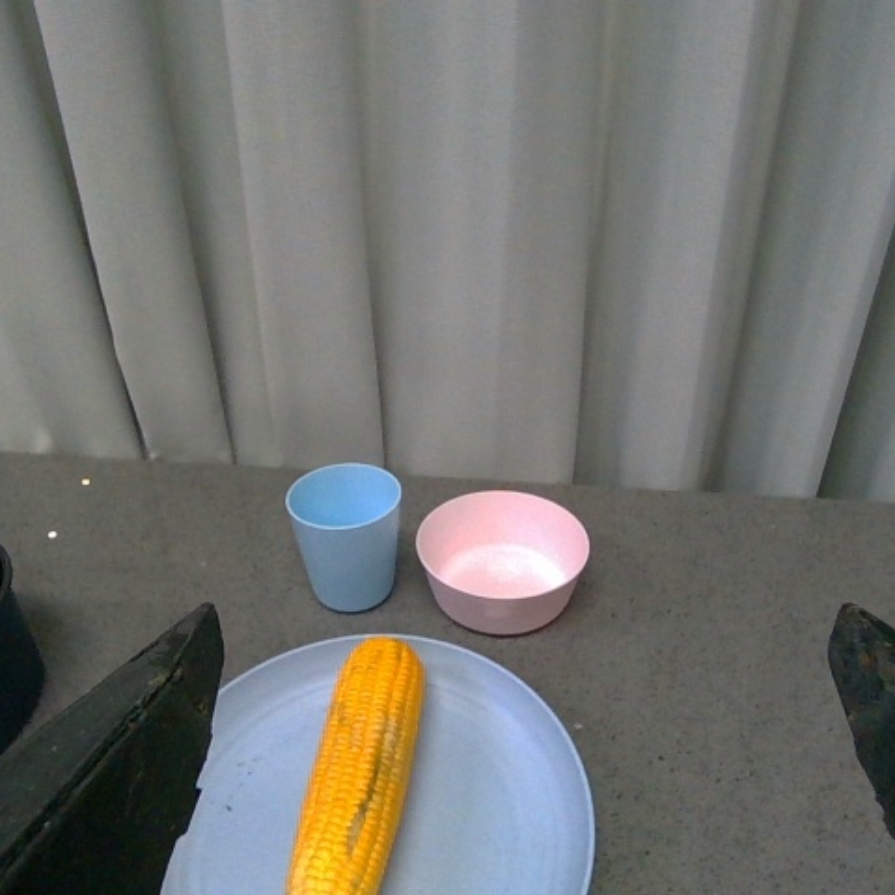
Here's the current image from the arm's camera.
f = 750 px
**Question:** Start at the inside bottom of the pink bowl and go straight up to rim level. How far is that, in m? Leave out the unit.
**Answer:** 0.042

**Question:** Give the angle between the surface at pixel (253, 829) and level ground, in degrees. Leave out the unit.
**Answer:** 4

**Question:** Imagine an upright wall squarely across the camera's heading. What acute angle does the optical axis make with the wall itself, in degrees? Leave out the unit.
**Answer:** 60

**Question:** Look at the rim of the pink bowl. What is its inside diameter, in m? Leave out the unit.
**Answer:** 0.110

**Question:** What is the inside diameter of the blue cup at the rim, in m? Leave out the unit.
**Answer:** 0.070

